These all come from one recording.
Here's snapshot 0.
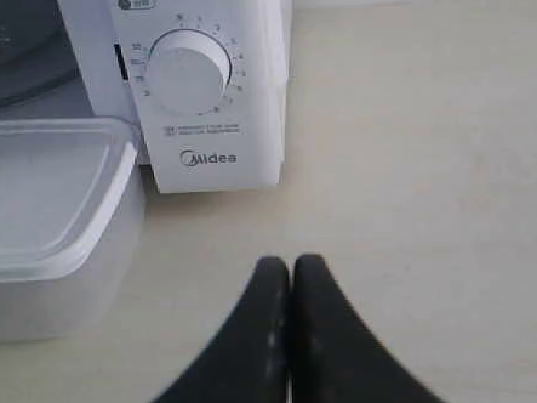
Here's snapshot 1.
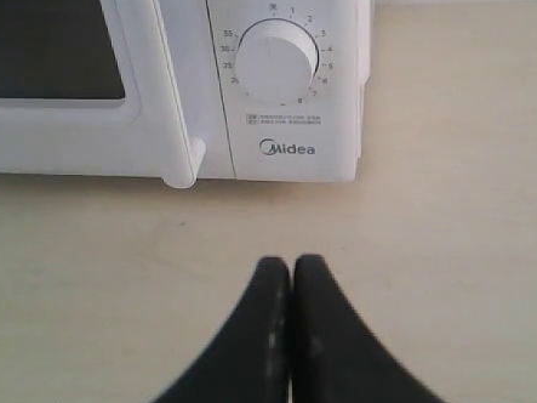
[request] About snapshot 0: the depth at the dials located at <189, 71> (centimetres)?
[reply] 32.6 centimeters
